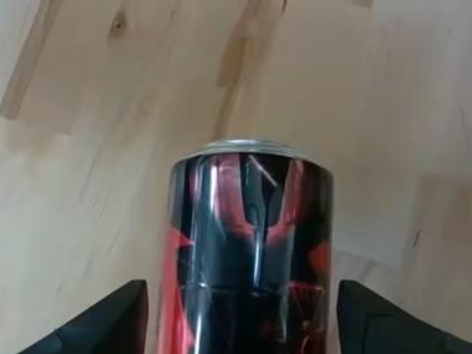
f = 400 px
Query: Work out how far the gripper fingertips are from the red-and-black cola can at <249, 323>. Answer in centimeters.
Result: 0.8 centimeters
